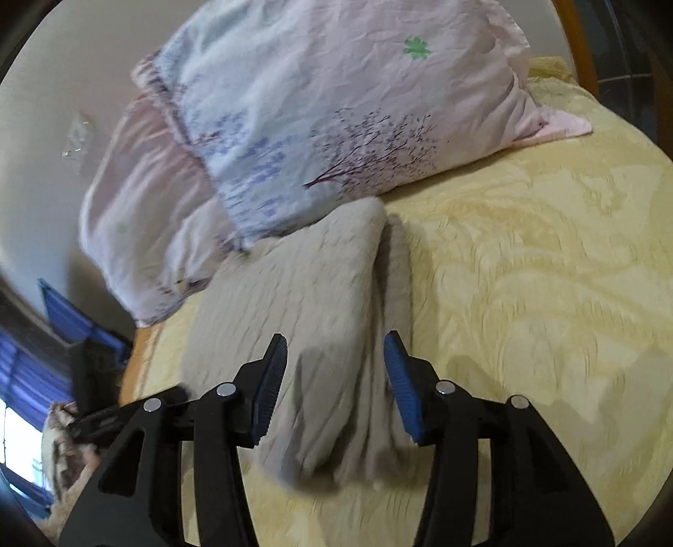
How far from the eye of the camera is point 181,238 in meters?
0.363

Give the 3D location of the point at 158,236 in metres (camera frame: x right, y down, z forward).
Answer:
(-0.302, -0.065, 0.364)

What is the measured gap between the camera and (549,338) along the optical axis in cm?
10.9

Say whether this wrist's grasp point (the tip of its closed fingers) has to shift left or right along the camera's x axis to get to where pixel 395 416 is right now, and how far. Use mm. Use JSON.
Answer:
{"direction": "right", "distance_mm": 32}

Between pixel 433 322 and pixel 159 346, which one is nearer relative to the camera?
pixel 433 322

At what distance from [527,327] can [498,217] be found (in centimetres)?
9.3

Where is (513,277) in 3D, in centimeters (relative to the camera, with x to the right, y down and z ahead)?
(11.7, 0.2, 14.3)

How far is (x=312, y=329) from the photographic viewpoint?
156 millimetres

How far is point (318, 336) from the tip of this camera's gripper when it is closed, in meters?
0.024

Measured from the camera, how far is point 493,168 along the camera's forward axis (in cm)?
19.8

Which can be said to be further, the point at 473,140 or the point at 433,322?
the point at 473,140

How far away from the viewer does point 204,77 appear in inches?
8.31

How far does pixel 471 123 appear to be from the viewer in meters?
0.177

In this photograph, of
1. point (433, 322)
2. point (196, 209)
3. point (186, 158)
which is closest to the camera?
point (433, 322)

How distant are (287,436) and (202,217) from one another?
336 millimetres

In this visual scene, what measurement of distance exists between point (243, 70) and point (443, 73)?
194 mm

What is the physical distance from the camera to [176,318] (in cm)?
45.0

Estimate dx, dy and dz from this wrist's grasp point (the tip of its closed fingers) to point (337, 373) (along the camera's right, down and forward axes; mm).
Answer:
(-1, 16, 1)

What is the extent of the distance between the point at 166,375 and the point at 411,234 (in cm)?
43.0

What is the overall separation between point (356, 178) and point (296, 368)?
18.0cm

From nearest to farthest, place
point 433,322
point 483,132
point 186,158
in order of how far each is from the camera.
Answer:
point 433,322
point 483,132
point 186,158

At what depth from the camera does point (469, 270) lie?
0.544 feet

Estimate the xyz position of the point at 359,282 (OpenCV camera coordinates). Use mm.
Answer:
(14, 5, 156)

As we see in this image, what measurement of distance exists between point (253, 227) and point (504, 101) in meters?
0.314

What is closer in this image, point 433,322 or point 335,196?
point 433,322

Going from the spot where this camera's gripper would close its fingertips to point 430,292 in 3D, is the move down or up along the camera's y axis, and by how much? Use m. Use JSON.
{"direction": "up", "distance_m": 0.024}

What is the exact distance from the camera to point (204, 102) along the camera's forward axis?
23.0 cm
